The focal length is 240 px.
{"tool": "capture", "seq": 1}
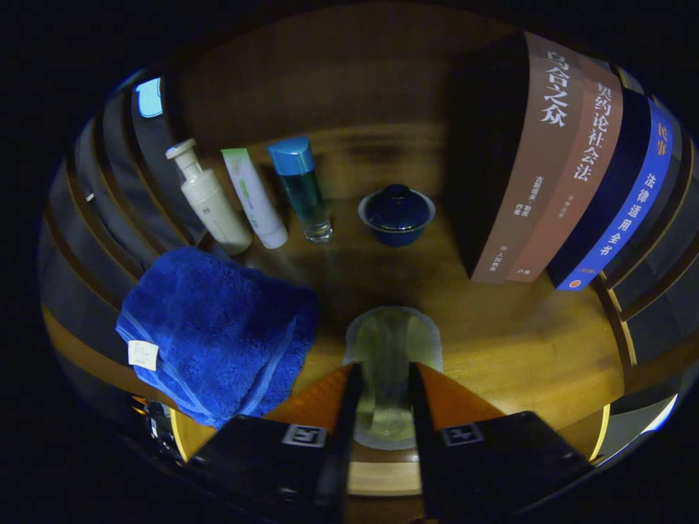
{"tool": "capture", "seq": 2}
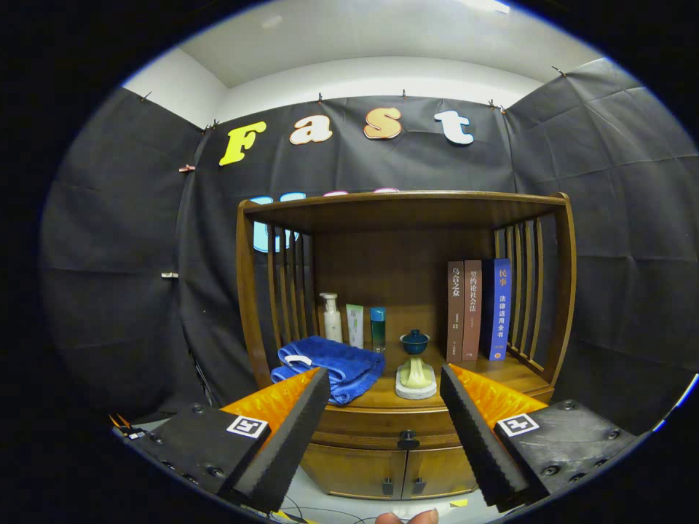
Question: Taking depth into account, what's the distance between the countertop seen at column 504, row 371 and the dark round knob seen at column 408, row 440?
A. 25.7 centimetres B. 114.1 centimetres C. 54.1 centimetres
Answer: A.

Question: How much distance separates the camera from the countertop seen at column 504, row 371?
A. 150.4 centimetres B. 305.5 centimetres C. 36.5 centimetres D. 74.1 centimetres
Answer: C.

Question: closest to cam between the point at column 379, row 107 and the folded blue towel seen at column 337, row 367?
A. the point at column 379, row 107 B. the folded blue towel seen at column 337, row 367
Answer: B.

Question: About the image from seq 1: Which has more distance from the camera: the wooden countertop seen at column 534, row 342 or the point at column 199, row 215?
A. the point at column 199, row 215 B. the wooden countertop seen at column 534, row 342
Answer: A.

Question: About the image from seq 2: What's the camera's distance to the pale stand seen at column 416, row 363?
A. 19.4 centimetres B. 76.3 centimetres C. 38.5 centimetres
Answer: C.

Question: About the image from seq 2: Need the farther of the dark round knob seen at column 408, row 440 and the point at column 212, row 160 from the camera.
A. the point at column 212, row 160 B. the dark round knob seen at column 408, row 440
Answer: A.

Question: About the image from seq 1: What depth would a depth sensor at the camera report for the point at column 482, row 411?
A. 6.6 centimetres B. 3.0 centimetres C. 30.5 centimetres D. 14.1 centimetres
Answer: A.

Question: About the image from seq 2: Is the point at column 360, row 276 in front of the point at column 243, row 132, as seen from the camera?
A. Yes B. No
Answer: A.

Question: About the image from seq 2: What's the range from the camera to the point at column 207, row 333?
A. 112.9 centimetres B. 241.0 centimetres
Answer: A.

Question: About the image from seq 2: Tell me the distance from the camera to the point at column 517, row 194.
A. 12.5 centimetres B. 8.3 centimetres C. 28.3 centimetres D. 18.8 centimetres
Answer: C.

